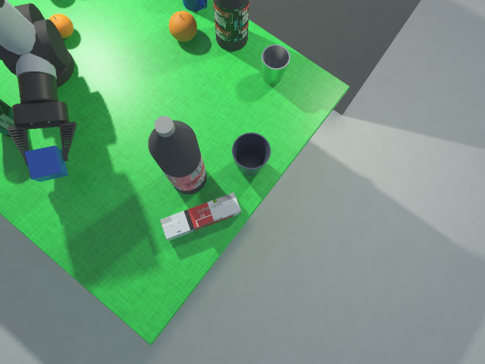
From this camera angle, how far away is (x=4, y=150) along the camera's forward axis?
2.798ft

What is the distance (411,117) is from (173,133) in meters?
1.52

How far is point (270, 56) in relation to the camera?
875mm

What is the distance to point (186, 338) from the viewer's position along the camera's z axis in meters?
1.44

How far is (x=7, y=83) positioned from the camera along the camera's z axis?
90.0 centimetres

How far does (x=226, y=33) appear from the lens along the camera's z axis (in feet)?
2.86

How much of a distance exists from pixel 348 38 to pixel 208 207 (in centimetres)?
90.2

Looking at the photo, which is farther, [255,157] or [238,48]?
[238,48]

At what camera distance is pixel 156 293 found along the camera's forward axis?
30.51 inches

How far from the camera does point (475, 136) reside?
1700 millimetres

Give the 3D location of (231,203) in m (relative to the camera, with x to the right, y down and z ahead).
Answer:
(-0.025, 0.050, 0.793)

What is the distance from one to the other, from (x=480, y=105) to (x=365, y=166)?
27.70 inches

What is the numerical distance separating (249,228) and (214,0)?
3.271 ft

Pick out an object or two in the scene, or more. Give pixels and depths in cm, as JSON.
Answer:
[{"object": "bottle", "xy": [178, 155], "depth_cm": 59.5}]

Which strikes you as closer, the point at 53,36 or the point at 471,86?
the point at 53,36

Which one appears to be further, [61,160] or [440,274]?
[440,274]

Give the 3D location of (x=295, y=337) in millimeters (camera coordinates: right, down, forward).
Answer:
(222, 654, 1447)

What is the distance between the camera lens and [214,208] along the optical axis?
789 millimetres
